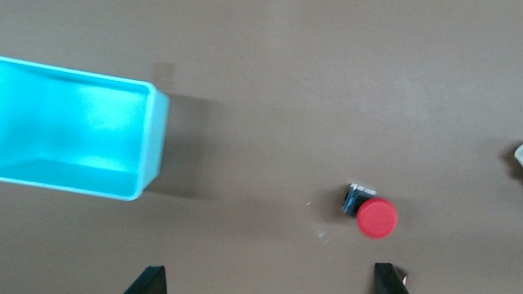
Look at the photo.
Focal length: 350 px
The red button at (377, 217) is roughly 41 mm across.
